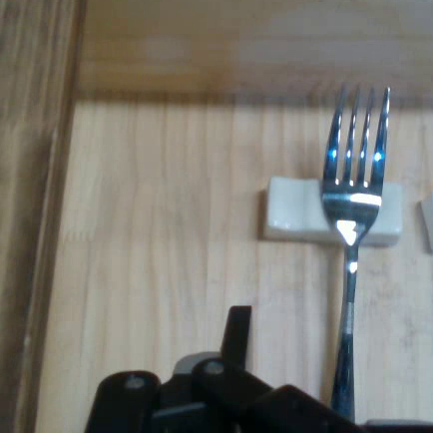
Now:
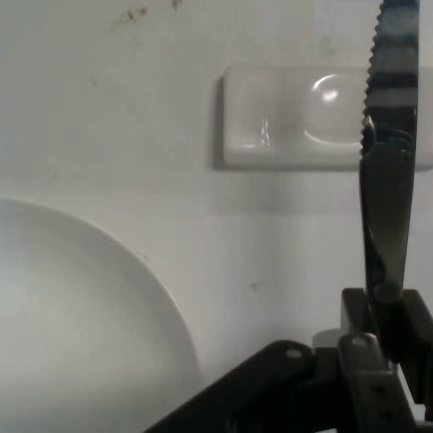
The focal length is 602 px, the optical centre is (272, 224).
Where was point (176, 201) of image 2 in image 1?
out of view
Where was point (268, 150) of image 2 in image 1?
out of view
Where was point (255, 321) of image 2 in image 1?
out of view
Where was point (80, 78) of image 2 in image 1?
out of view
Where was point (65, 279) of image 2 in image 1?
out of view
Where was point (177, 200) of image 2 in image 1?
out of view
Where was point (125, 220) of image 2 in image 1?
out of view
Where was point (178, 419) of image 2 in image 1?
on the gripper
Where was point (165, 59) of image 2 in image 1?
out of view
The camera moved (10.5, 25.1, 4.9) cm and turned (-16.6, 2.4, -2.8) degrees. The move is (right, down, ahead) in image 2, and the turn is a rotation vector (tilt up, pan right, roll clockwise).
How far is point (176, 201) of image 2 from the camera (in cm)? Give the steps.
Same point in image 1: out of view, so can't triangulate
Depth by eye ≈ 26.6 cm
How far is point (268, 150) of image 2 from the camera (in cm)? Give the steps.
Same point in image 1: out of view, so can't triangulate
Depth by eye ≈ 25.5 cm
